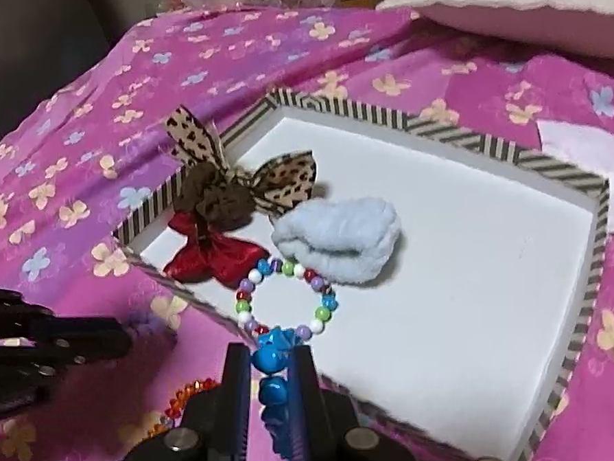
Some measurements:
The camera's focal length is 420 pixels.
How wide does the hand have to open to take the pale blue fluffy scrunchie seen at 343,239? A rough figure will do. Use a full sentence. -> To grasp the pale blue fluffy scrunchie seen at 343,239, the gripper must open about 2 inches.
